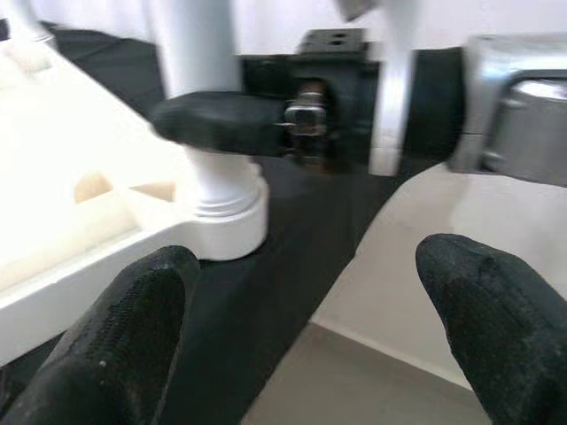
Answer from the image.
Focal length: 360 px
[INFO] more remote of point (331,225) and point (98,345): point (331,225)
[INFO] front-most of point (461,335), point (161,29): point (461,335)
[INFO] Distance (point (161,29), point (461,335)): 6.7 in
[INFO] point (454,253) camera range: 3.4 in
